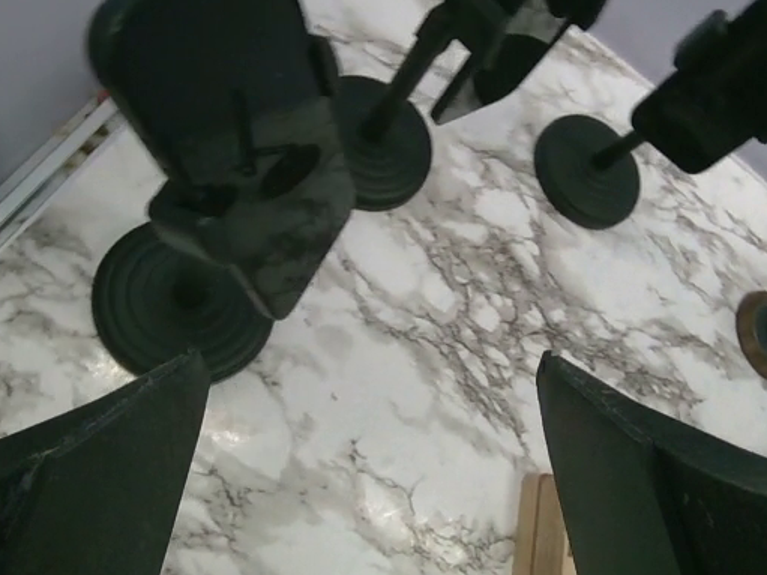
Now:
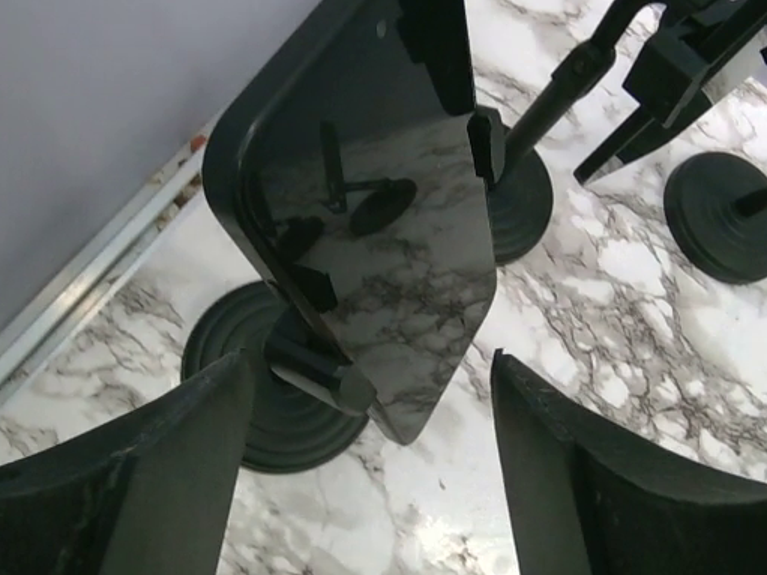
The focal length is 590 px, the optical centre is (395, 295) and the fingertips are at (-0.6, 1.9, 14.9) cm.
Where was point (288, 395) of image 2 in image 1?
[190, 317]
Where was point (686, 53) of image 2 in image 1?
[494, 7]
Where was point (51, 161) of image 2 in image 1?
out of view
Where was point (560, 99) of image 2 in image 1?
[424, 56]
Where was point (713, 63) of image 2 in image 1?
[512, 15]
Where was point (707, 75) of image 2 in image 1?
[506, 24]
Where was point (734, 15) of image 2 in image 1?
out of view
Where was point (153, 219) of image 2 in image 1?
[61, 166]
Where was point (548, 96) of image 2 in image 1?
[415, 53]
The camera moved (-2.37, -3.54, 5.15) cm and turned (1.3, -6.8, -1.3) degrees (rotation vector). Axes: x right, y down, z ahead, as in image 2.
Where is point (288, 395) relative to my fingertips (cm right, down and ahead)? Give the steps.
In image 1: (190, 317)
Lens distortion: small
Corrected for the turn = (190, 317) rotated by (-1.3, 6.8, 1.3) degrees = (265, 326)
Parallax in y = 326 - 395 = -69 px
Pixels from centre = 326 - 295 = 31 px
Depth = (focal length × move down - pixels from centre × move ahead) / parallax = (590 × (-3.54) - 31 × 5.15) / (-69) = (-2088.6 - 159.65) / (-69) = -2248.25 / (-69) = 32.6 cm
Right of the camera = (x - centre x) × depth / focal length = (288 - 395) × 32.6 / 590 = -5.9 cm
Down from the camera = (y - centre y) × depth / focal length = (395 - 295) × 32.6 / 590 = 5.5 cm
Offset = (right, down, depth) - fingertips = (-5.9, 5.5, 32.6) - (-0.6, 1.9, 14.9) = (-5.3, 3.6, 17.7) cm
Between the fingers? no
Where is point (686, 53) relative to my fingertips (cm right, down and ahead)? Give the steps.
In image 1: (494, 7)
Lens distortion: small
Corrected for the turn = (494, 7) rotated by (-1.3, 6.8, 1.3) degrees = (573, 19)
Parallax in x = 573 - 686 = -113 px
Pixels from centre = 573 - 395 = 178 px
Depth = (focal length × move right - pixels from centre × move ahead) / parallax = (590 × (-2.37) - 178 × 5.15) / (-113) = (-1398.3 - 916.7) / (-113) = -2315 / (-113) = 20.5 cm
Right of the camera = (x - centre x) × depth / focal length = (686 - 395) × 20.5 / 590 = 10.1 cm
Down from the camera = (y - centre y) × depth / focal length = (53 - 295) × 20.5 / 590 = -8.4 cm
Offset = (right, down, depth) - fingertips = (10.1, -8.4, 20.5) - (-0.6, 1.9, 14.9) = (10.7, -10.3, 5.6) cm
Between the fingers? no
